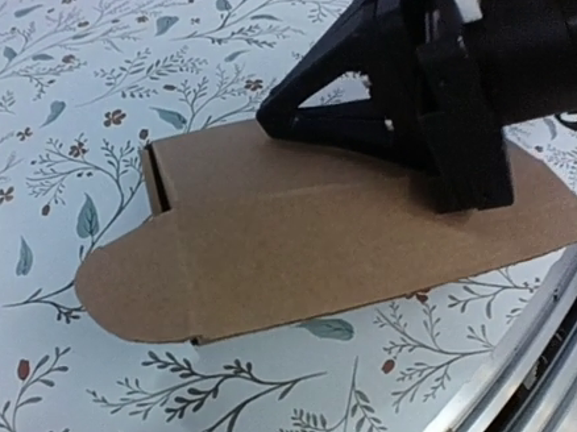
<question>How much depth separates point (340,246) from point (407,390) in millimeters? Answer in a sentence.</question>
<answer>The gap is 69 mm.</answer>
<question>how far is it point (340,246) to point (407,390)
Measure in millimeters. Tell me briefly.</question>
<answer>Best guess: 114 mm.</answer>
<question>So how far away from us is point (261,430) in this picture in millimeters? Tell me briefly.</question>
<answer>Maybe 196 mm.</answer>
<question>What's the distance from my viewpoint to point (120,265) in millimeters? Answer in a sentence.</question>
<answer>It's about 141 mm away.</answer>
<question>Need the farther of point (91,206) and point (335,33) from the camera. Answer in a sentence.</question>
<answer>Point (91,206) sits farther back.</answer>
